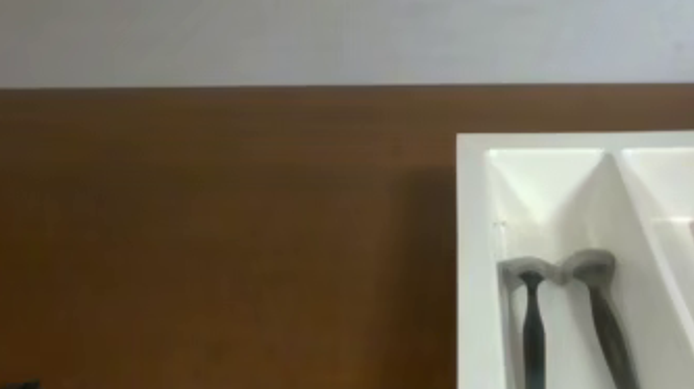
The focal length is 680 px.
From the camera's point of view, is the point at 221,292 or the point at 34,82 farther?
the point at 34,82

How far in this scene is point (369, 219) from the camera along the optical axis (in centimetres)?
43.9

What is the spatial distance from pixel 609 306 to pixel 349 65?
0.36 m

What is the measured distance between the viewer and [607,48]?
0.57 meters

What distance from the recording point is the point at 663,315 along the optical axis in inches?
11.45

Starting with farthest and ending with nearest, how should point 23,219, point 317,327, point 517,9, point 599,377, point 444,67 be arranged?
point 444,67 → point 517,9 → point 23,219 → point 317,327 → point 599,377

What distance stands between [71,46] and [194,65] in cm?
12.5

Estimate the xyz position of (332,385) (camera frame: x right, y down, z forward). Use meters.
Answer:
(-0.007, 0.090, 0.322)

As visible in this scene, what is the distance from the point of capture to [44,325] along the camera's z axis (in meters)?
0.38

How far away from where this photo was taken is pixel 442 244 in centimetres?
40.7

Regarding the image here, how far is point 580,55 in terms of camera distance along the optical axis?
579 mm

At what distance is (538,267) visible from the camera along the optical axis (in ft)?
1.24

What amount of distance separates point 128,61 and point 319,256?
1.189 feet

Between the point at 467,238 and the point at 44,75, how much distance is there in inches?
20.94

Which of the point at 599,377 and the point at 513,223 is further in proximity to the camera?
the point at 513,223

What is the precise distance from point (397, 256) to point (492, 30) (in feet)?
0.90

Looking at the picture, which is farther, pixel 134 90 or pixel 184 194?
pixel 134 90

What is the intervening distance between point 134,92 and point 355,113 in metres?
0.23

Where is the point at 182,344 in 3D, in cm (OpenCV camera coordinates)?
(-8.5, 7.8, 35.7)

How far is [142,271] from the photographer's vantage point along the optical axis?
1.361 ft

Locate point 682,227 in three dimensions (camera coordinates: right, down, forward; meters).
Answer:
(0.201, 0.020, 0.397)

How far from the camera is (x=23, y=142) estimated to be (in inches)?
23.33

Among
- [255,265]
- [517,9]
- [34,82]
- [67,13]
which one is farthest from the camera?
[34,82]
